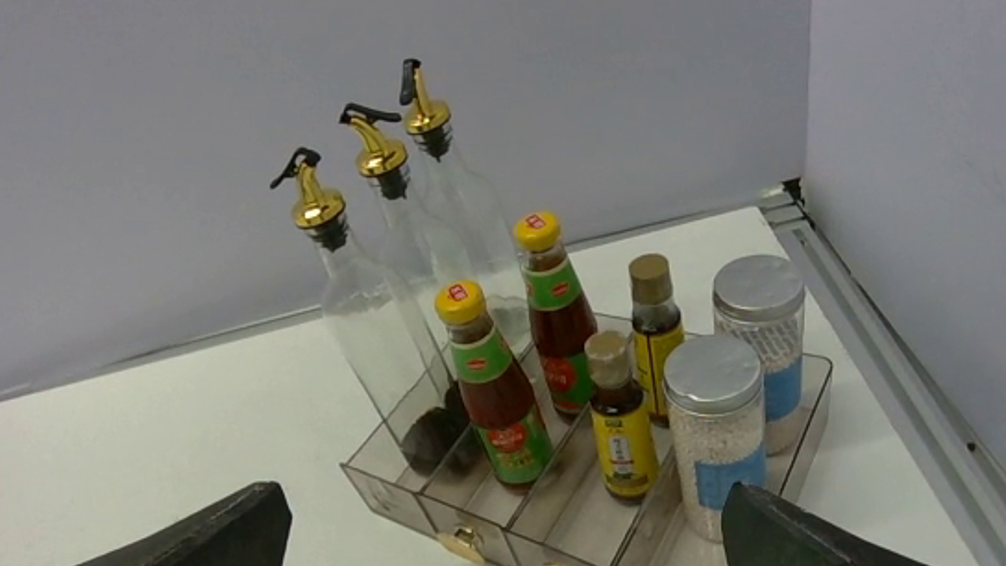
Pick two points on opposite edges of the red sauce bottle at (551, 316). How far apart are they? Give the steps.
True size ≈ 4.5 cm
Opposite edges: (531, 321), (588, 307)
Apparent size = sqrt((588 - 531)^2 + (321 - 307)^2) = 59 px
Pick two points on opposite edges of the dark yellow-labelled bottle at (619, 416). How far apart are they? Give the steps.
True size ≈ 3.6 cm
Opposite edges: (593, 422), (645, 411)
Apparent size = sqrt((645 - 593)^2 + (422 - 411)^2) = 53 px
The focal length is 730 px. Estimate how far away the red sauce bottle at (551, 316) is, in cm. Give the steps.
Depth = focal length * true size / apparent size = 730 * 4.5 / 59 = 55.7 cm
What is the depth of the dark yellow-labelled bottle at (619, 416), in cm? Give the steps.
Depth = focal length * true size / apparent size = 730 * 3.6 / 53 = 49.6 cm
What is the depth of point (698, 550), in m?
0.517
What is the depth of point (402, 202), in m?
0.502
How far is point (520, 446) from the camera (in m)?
0.549
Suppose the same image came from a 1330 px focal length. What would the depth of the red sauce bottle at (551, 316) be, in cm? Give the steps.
Depth = focal length * true size / apparent size = 1330 * 4.5 / 59 = 101.4 cm
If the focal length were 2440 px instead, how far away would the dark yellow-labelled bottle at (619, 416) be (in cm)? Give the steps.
Depth = focal length * true size / apparent size = 2440 * 3.6 / 53 = 165.7 cm
